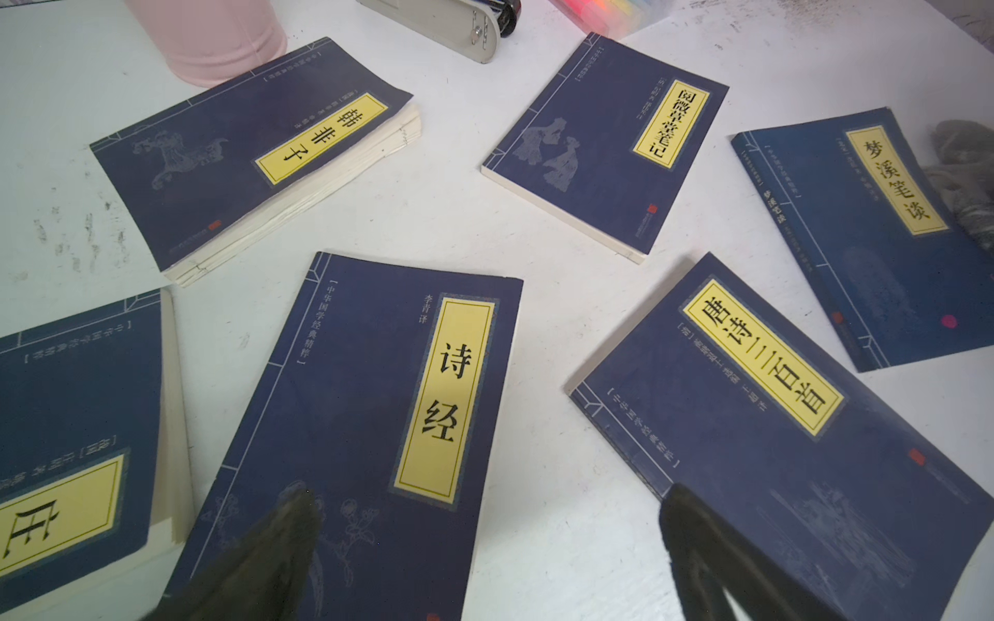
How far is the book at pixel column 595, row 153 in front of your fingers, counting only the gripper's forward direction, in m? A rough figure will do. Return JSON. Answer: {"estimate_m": 0.23}
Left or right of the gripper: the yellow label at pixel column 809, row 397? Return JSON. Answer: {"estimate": "right"}
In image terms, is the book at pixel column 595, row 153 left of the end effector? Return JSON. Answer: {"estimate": false}
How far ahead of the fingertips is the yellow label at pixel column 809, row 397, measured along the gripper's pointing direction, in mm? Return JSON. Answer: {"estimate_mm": 103}
